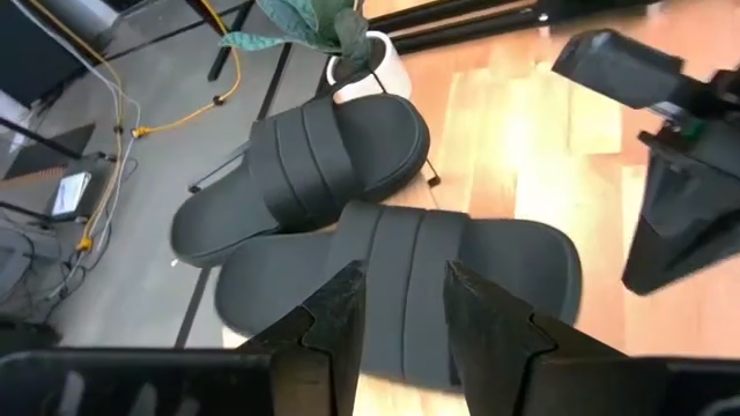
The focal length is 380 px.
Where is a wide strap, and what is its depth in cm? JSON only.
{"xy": [298, 161], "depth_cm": 24.1}
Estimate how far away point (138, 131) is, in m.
2.831
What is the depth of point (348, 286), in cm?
8.4
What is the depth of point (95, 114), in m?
3.409
